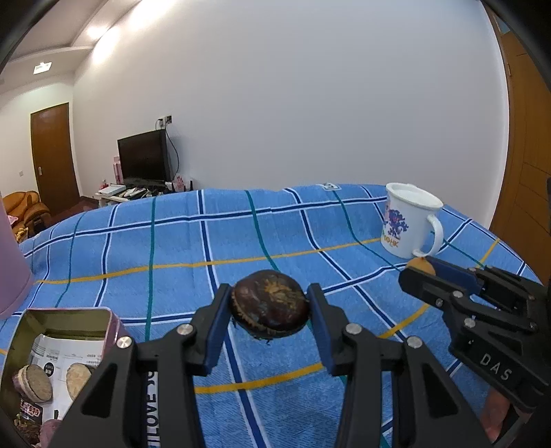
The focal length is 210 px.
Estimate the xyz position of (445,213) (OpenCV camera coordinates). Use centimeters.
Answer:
(35.8, -4.5, 31.7)

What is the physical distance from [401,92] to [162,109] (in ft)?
5.75

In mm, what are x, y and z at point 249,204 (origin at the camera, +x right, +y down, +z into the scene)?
(-31, -47, 317)

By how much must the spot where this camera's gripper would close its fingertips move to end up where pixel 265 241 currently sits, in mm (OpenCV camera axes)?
(-5, -26, 168)

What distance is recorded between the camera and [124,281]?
216 mm

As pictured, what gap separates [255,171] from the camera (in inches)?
52.83

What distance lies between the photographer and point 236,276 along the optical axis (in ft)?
0.79

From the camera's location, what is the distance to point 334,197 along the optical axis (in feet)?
1.14

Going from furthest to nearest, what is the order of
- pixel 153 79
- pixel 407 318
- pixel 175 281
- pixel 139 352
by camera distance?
pixel 153 79 > pixel 175 281 > pixel 407 318 > pixel 139 352

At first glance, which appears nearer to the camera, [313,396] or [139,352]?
[139,352]

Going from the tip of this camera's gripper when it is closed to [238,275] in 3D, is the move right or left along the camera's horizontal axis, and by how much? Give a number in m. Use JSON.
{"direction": "left", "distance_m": 0.036}

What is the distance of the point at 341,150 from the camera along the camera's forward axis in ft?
3.51

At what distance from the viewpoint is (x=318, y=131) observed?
42.11 inches

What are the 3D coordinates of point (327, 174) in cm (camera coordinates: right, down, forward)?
(34.1, -35.7, 116.8)

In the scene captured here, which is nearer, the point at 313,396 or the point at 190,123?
the point at 313,396

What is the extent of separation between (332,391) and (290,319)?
0.300ft

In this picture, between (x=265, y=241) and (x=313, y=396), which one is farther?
(x=265, y=241)

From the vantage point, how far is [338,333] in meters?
0.08

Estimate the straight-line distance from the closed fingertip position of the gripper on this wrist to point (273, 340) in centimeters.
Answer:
6.9

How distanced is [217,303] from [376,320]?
16.7 cm

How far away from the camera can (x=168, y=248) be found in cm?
26.2

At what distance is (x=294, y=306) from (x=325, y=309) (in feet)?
0.05

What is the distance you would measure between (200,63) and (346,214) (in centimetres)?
155.7

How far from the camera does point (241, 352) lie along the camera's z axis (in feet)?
0.51

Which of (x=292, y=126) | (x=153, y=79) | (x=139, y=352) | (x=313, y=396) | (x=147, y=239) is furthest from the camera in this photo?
(x=153, y=79)

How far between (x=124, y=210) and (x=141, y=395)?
1.024 ft

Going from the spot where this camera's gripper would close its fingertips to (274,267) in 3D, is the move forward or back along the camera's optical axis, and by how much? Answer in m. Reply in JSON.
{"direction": "forward", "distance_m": 0.125}
